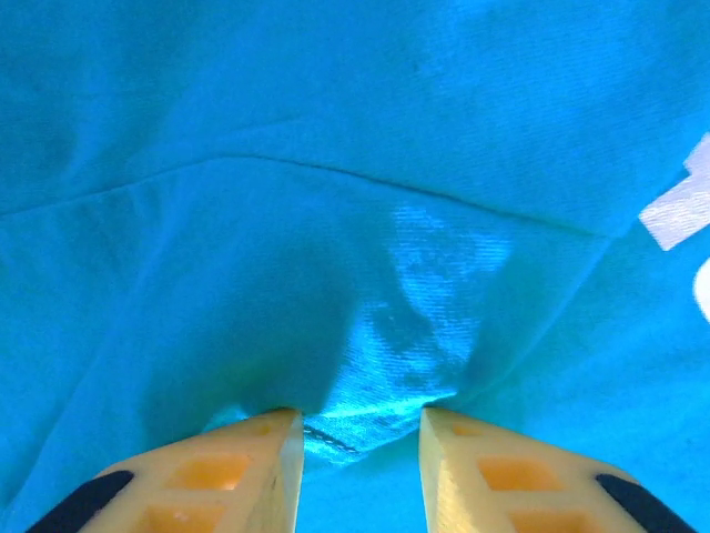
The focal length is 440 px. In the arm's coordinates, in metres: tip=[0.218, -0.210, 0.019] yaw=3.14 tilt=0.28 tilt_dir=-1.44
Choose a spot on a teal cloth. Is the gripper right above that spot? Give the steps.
Teal cloth: pixel (333, 222)
Spot straight below the gripper: (360, 402)
Error right in the picture ≈ -0.005 m
Error up in the picture ≈ 0.040 m
Picture right, in the arm's axes = (cos(yaw), sin(yaw)) = (cos(3.14), sin(3.14)) = (-1.000, 0.002)
Picture up, in the arm's axes = (-sin(yaw), cos(yaw)) = (-0.002, -1.000)
Move = error right × picture right + error up × picture up = -0.005 × (-1.000, 0.002) + 0.040 × (-0.002, -1.000) = (0.005, -0.040) m
New position = tip + move = (0.218, -0.210) + (0.005, -0.040) = (0.223, -0.250) m
Length of the move = √(0.005² + (-0.040)²) = 0.040 m
Lined up (within 0.02 m)? 0.040 ≥ 0.02, so no
